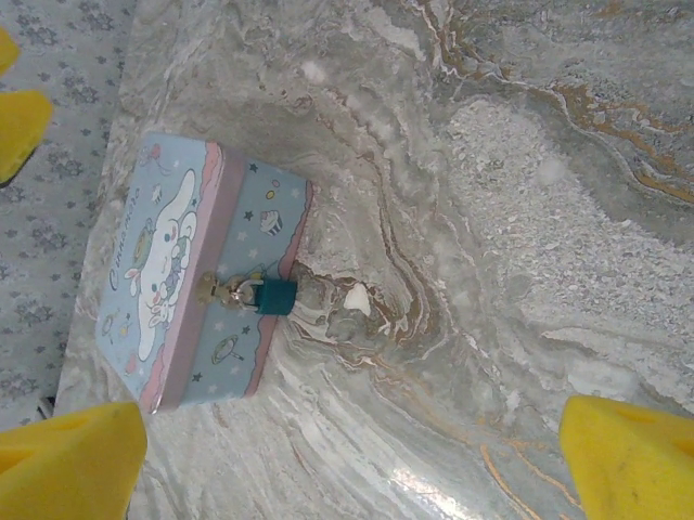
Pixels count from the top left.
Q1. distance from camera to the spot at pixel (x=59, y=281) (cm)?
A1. 66.1 cm

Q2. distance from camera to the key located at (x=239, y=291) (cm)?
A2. 27.3 cm

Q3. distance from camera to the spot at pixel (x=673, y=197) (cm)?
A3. 16.2 cm

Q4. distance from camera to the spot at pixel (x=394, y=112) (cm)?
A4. 26.1 cm

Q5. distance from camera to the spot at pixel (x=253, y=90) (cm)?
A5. 37.1 cm

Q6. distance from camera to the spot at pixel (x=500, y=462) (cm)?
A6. 19.2 cm

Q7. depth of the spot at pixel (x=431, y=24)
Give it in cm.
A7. 25.1 cm

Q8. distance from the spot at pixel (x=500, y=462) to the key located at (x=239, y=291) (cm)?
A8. 17.7 cm

